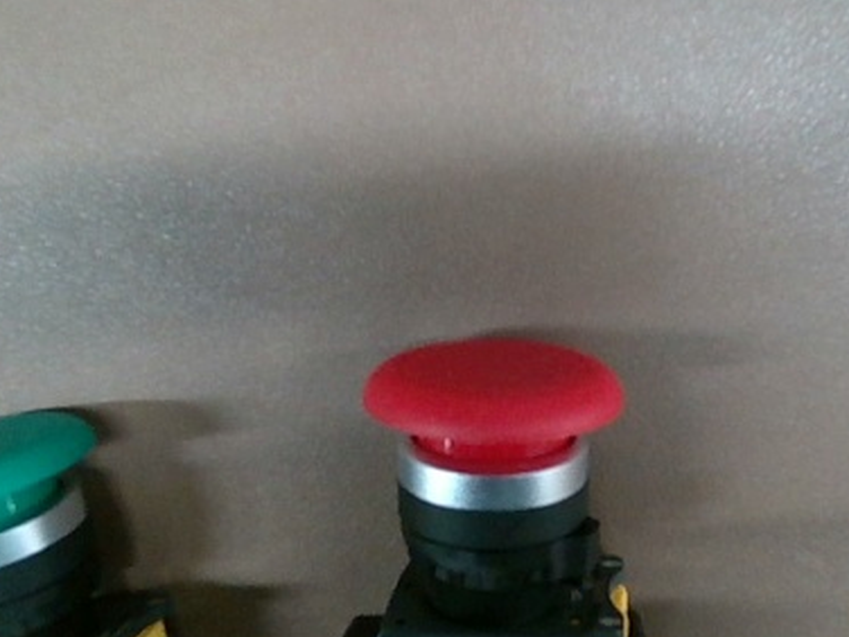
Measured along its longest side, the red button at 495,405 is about 39 millimeters.
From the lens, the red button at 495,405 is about 124 millimeters away.
